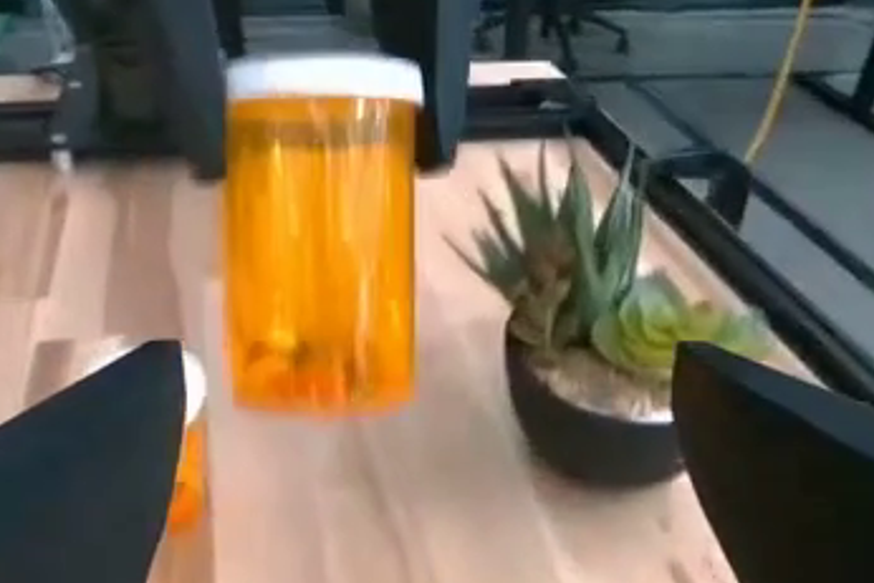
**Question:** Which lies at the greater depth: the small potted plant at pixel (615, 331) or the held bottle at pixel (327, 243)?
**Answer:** the small potted plant

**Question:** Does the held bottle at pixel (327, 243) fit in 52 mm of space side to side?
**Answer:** yes

